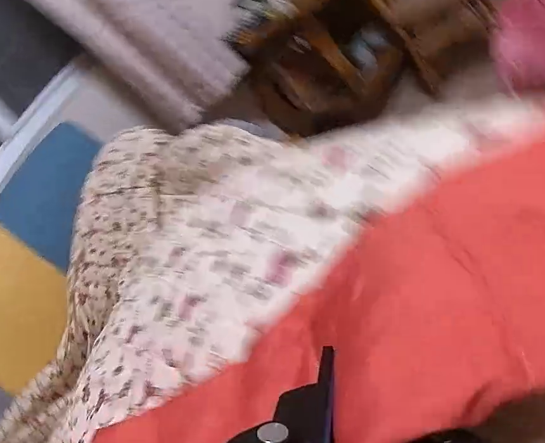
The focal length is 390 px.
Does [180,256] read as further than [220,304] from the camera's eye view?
Yes

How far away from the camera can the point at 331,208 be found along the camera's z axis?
34.1 centimetres

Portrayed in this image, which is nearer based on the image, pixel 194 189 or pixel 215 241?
pixel 215 241

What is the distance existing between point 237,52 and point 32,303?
3.961 ft

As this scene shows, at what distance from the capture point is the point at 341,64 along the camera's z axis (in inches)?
56.54

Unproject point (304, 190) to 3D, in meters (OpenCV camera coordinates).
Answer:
(0.032, -0.031, 0.392)

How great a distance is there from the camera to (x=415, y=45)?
4.519ft

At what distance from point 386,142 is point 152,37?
3.939 feet

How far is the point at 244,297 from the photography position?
0.351 m

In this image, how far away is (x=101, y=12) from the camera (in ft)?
3.853

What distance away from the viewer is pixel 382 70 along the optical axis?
1539 mm

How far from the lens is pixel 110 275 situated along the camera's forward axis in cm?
106.7

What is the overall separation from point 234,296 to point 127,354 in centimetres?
22.0

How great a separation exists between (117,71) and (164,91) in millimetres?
202

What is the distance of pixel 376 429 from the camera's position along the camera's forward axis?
7.1 centimetres

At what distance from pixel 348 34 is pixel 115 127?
42.08 inches

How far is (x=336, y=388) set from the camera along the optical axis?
0.091 metres

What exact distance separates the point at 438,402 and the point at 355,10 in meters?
1.785

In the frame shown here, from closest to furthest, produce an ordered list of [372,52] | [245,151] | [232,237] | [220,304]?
[220,304] → [232,237] → [245,151] → [372,52]

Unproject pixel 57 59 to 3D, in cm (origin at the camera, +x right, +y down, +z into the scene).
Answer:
(-91.9, -68.3, 135.4)

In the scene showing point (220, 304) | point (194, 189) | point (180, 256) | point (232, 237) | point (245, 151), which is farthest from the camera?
point (194, 189)

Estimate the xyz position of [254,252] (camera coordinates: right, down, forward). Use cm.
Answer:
(-1.8, 3.0, 38.6)

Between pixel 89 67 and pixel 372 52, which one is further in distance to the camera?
pixel 372 52
